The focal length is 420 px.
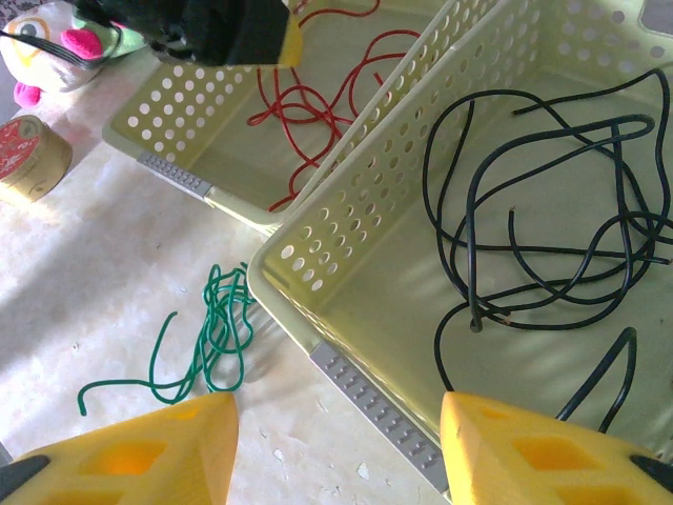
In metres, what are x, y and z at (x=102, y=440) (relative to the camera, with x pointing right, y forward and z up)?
(-0.039, 0.069, -0.031)

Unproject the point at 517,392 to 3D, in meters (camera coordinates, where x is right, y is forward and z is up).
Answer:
(0.102, 0.232, -0.077)

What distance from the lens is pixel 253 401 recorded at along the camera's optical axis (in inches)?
10.96

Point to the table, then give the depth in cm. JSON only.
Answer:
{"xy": [95, 253], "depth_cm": 38.9}

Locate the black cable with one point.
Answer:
(547, 253)

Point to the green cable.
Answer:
(216, 337)

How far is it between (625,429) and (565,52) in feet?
0.849

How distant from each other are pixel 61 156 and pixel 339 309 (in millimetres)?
381

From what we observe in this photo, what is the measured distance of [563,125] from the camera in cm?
28.8

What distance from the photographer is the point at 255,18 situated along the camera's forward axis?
25.4 centimetres

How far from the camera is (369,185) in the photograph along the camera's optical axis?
10.12 inches

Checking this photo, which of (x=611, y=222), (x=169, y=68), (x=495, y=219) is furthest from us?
(x=169, y=68)

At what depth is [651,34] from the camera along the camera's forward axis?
0.256m

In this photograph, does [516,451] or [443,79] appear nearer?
[516,451]

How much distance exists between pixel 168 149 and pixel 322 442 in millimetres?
284

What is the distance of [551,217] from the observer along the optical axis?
0.885 ft

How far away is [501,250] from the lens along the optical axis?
270 millimetres

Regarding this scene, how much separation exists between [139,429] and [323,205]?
6.98 inches

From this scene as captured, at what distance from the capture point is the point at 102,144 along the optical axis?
1.519 ft

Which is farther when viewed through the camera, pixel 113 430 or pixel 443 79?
pixel 443 79
